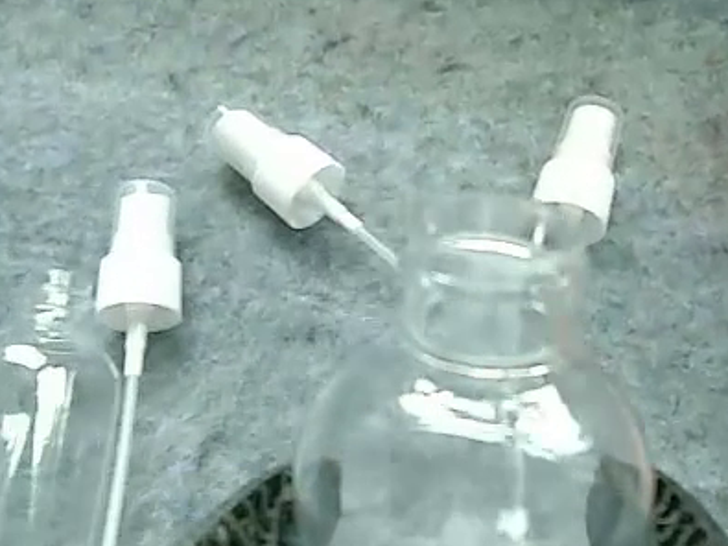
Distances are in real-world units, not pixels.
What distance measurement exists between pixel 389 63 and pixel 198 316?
0.344 feet

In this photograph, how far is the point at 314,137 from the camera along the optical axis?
271 mm

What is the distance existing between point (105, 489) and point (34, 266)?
0.076 m

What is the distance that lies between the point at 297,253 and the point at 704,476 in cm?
13.1

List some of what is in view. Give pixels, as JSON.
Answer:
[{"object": "clear bottle", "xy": [469, 480]}]

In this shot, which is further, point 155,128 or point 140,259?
point 155,128

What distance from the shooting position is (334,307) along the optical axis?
0.244 meters

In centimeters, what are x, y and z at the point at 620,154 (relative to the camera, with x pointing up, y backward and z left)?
(3.7, -25.2, -7.9)

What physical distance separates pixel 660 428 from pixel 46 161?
207 mm

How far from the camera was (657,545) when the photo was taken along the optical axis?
0.100 meters

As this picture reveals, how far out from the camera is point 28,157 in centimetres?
28.3

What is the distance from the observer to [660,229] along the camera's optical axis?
9.41 inches

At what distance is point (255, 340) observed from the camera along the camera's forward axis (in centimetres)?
24.3

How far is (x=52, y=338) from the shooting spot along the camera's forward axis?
24.9cm

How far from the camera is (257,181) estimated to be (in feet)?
0.818

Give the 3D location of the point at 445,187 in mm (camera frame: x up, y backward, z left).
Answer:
(26, -256, -25)

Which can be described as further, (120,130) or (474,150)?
(120,130)

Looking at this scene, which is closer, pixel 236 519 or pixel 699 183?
pixel 236 519
